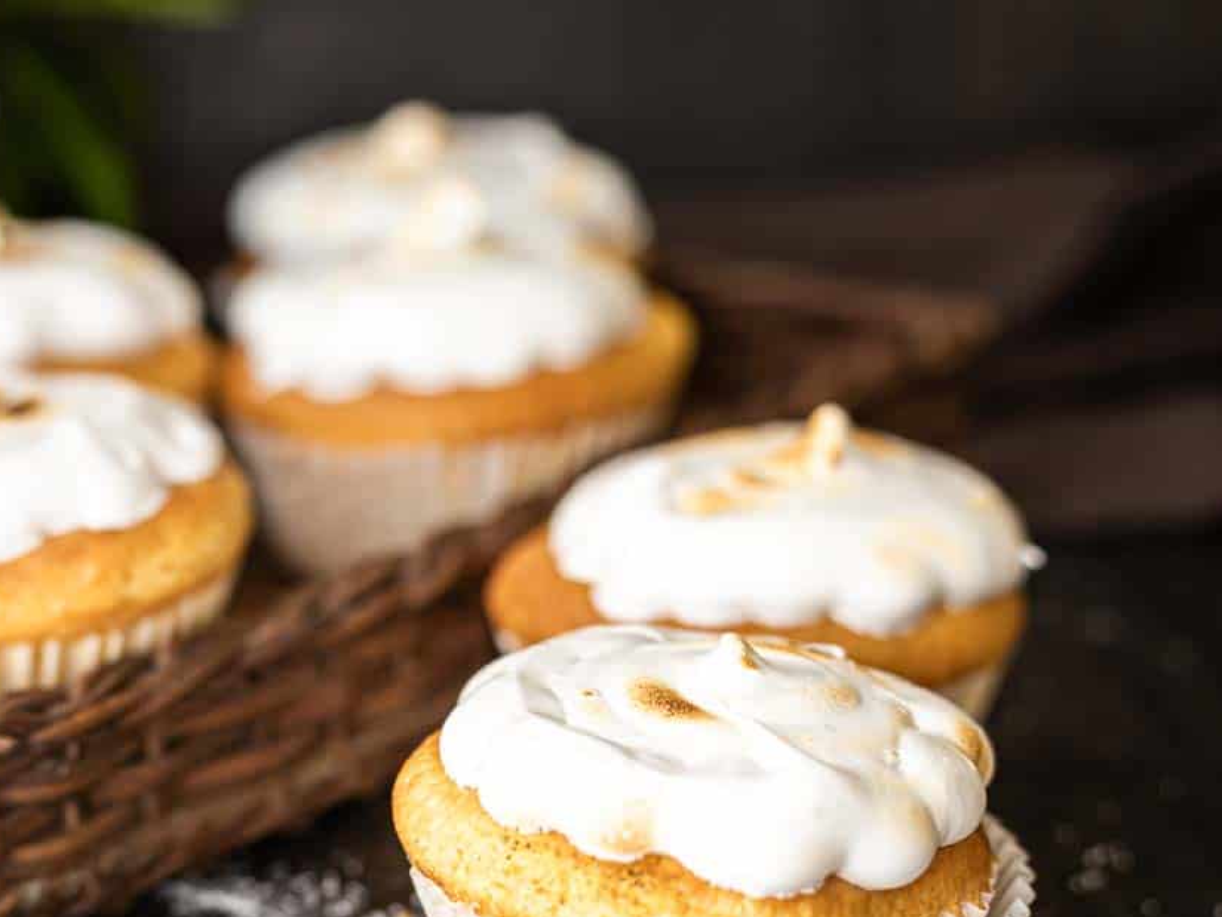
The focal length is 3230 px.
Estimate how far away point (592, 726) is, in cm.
37.5
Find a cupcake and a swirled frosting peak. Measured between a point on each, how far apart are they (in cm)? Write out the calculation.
Cupcake: at (708, 877), depth ≈ 36.4 cm
Swirled frosting peak: at (722, 756), depth ≈ 37.0 cm
Offset in the image plane ≈ 1.4 cm
Depth offset = 37.0 − 36.4 = 0.6 cm
Total distance = √(offset in the image plane² + depth offset²) = √(1.4² + 0.6²) = 1.5 cm
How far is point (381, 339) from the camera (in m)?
0.504
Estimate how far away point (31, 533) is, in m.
0.429
